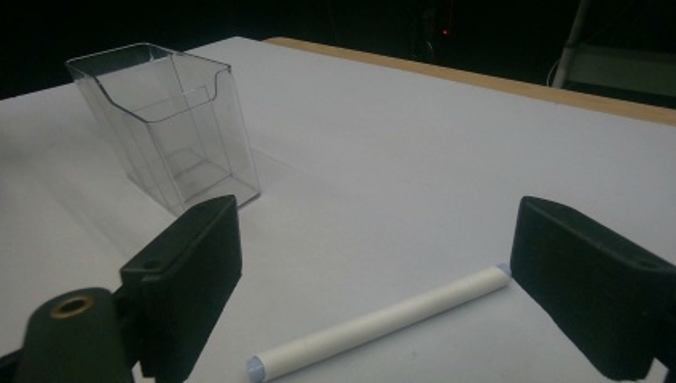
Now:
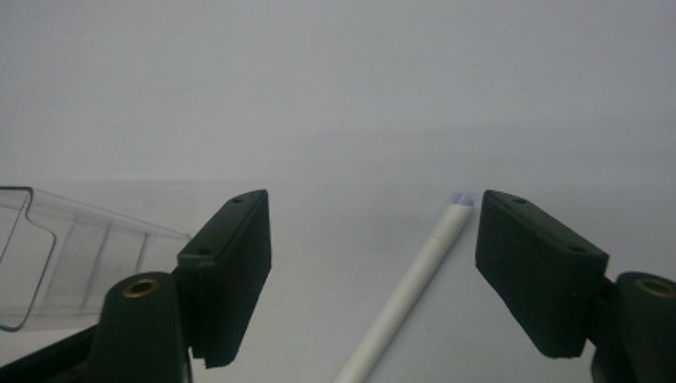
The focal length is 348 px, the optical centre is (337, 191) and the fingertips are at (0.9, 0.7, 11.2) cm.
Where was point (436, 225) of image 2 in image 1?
[471, 274]
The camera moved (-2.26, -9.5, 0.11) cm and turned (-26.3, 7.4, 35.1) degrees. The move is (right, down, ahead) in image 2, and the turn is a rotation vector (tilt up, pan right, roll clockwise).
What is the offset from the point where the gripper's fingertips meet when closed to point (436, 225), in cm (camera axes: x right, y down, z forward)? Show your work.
In image 1: (471, 274)
Lens distortion: small
Without the rotation = (471, 274) rotated by (26.3, -7.4, -35.1) degrees = (403, 41)
Shift in y = 41 - 225 = -184 px
Pixels from centre = 41 - 191 = -150 px
Depth = (focal length * move down - pixels from centre * move ahead) / shift = (348 * (-9.5) - (-150) * 0.11) / (-184) = (-3306 - (-16.5)) / (-184) = -3289.5 / (-184) = 17.9 cm
Right of the camera = (x - centre x) * depth / focal length = (436 - 337) * 17.9 / 348 = 5.1 cm
Down from the camera = (y - centre y) * depth / focal length = (225 - 191) * 17.9 / 348 = 1.7 cm
From the fingertips = (right, down, depth) - fingertips = (5.1, 1.7, 17.9) - (0.9, 0.7, 11.2) = (4.2, 1.0, 6.7) cm
Between the fingers? no
